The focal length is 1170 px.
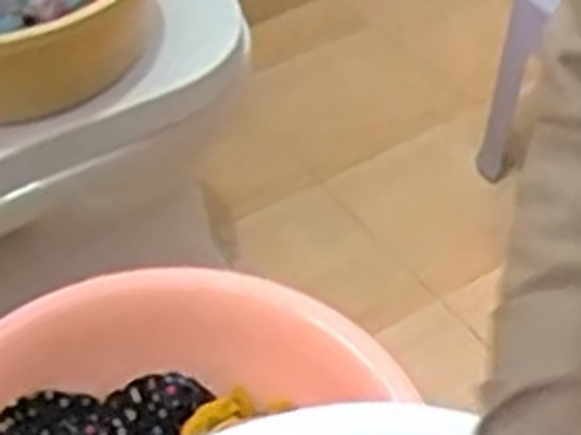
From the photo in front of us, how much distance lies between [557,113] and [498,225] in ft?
4.762

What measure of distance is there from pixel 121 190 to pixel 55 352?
46.3 centimetres

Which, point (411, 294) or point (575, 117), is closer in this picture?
point (575, 117)

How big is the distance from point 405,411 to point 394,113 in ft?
4.771

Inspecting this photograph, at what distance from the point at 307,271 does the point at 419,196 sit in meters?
0.225

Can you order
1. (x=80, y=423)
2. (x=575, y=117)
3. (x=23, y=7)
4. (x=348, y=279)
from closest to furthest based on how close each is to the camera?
(x=575, y=117)
(x=80, y=423)
(x=23, y=7)
(x=348, y=279)

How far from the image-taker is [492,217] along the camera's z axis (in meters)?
1.723

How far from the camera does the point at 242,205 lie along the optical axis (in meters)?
1.755

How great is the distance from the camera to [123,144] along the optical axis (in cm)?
125.8

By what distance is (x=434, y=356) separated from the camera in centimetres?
148.0

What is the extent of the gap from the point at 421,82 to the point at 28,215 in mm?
811

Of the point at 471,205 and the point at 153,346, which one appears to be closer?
the point at 153,346

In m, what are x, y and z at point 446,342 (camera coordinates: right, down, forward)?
(0.199, 0.159, 1.483)

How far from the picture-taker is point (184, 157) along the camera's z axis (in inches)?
54.98

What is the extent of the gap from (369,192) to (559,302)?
4.907 feet

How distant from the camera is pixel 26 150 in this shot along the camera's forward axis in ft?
3.871

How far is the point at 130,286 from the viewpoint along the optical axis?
92.7 cm

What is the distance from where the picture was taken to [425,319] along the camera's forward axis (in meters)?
1.491

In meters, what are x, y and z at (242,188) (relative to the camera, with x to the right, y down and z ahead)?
(-0.072, -0.044, 1.762)

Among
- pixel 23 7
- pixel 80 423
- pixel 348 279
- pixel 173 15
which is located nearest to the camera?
pixel 80 423

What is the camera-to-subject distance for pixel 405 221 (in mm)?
1736

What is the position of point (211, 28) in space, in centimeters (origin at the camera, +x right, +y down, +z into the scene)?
(-8.8, -21.1, 130.5)

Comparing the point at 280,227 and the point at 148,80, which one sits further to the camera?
the point at 280,227
